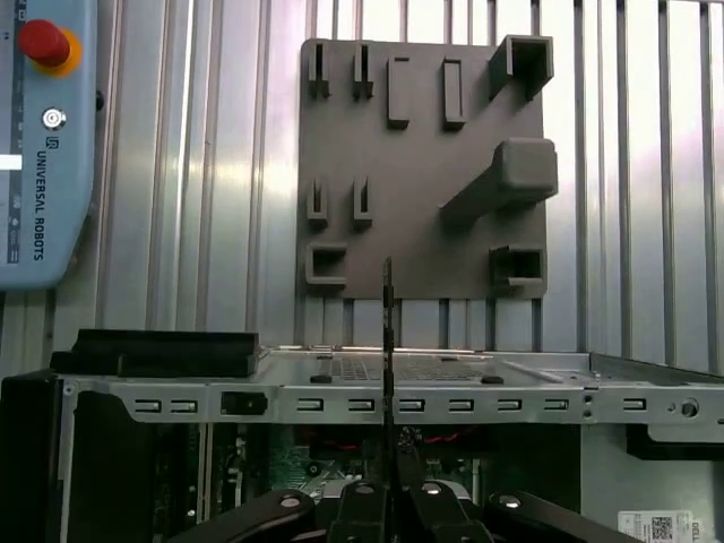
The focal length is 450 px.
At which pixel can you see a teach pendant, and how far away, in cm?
(45,136), 31.9 cm

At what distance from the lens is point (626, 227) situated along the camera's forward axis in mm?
386

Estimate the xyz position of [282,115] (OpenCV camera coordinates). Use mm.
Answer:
(-65, -134, 371)

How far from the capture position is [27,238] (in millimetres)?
316

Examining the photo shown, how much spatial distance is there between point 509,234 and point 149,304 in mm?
298

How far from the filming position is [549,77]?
34.5cm

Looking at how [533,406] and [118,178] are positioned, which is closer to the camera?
[533,406]

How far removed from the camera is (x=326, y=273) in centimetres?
34.9

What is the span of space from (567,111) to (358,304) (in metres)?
0.249

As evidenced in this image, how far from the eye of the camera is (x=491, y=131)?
376mm

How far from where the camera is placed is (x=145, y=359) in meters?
0.210

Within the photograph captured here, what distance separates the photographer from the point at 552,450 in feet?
0.799

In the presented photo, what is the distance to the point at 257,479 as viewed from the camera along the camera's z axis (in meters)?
0.301

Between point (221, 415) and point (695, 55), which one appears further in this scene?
point (695, 55)

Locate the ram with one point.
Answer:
(387,341)

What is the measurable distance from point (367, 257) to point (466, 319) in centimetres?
9.8

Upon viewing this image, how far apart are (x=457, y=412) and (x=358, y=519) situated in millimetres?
111

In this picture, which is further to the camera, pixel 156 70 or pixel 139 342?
pixel 156 70

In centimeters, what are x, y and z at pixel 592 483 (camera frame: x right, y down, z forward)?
(11.2, 10.0, 21.5)
